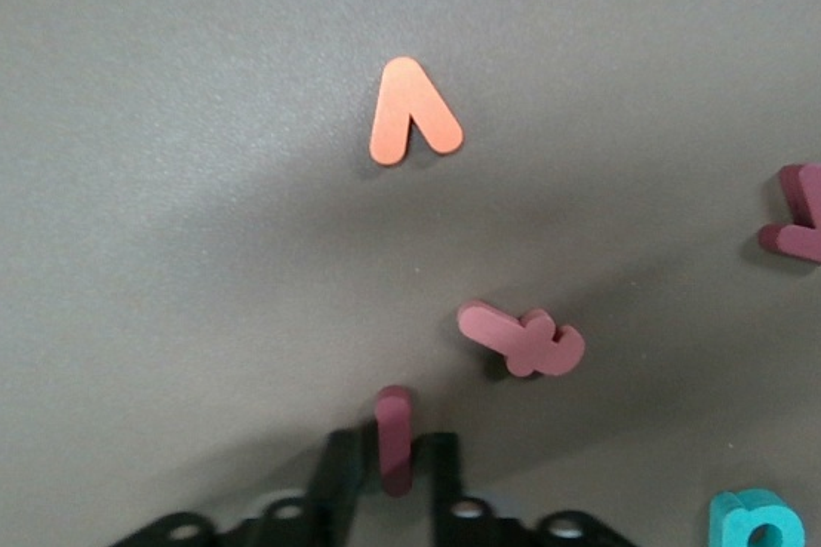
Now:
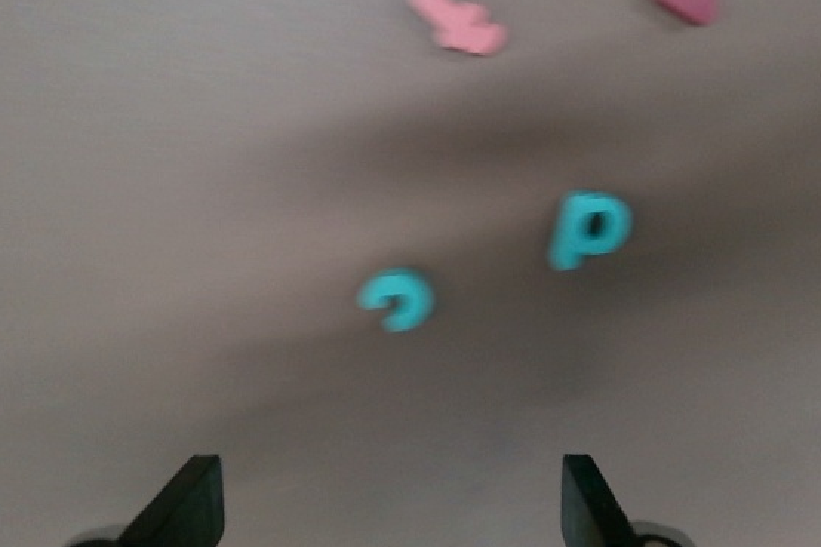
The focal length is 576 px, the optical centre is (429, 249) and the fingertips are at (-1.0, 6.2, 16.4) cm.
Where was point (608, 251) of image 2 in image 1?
out of view
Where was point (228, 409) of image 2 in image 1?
out of view
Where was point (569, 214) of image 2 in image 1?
[725, 538]
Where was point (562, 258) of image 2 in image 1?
out of view
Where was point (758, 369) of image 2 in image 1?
out of view
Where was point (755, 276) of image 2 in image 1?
out of view
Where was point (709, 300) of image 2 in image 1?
out of view
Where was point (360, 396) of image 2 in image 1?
out of view
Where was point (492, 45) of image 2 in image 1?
[574, 361]
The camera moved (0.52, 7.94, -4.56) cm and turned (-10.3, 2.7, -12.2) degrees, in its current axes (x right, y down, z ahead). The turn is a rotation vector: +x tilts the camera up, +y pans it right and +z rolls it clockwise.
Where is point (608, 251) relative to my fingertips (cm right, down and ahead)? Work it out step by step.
Match in image 1: out of view, so can't triangulate
Depth by eye: about 22.9 cm
Right of the camera = (x - centre x) * depth / focal length = (608 - 429) * 22.9 / 576 = 7.1 cm
Down from the camera = (y - centre y) * depth / focal length = (251 - 249) * 22.9 / 576 = 0.1 cm
From the fingertips = (right, down, depth) - fingertips = (7.1, 0.1, 22.9) - (-1.0, 6.2, 16.4) = (8.1, -6.1, 6.5) cm
Would the fingertips close on that exact spot? no
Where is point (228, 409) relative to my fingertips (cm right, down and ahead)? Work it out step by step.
Match in image 1: out of view, so can't triangulate
Depth by eye: about 25.1 cm
Right of the camera = (x - centre x) * depth / focal length = (228 - 429) * 25.1 / 576 = -8.8 cm
Down from the camera = (y - centre y) * depth / focal length = (409 - 249) * 25.1 / 576 = 7.0 cm
From the fingertips = (right, down, depth) - fingertips = (-8.8, 7.0, 25.1) - (-1.0, 6.2, 16.4) = (-7.8, 0.8, 8.7) cm
Would the fingertips close on that exact spot? no
